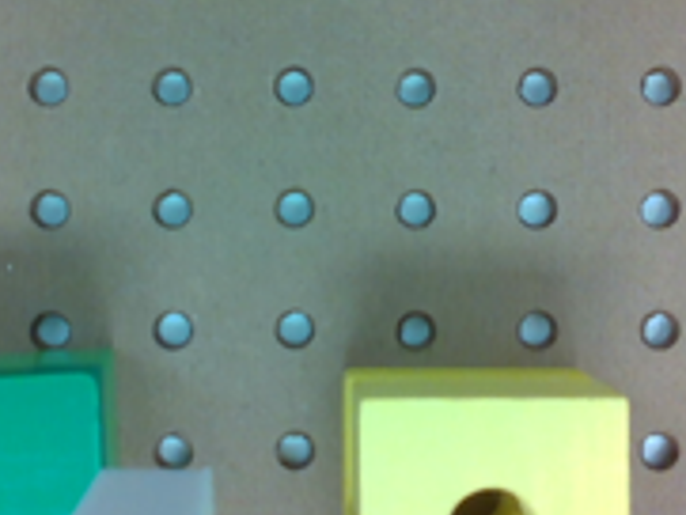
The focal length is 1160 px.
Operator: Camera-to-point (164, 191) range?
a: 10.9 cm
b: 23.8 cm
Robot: b
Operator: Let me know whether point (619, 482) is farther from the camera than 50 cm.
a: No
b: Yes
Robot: a
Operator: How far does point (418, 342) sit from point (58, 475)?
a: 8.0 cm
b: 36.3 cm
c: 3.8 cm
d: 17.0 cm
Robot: a
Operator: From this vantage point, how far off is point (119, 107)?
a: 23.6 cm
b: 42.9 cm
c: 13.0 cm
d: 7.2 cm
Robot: a
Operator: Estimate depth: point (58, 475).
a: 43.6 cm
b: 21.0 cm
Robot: b
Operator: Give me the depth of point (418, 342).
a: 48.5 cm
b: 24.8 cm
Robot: b
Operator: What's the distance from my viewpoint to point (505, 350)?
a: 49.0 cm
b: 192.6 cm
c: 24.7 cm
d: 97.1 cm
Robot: c
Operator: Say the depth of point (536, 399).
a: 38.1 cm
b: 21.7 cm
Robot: b
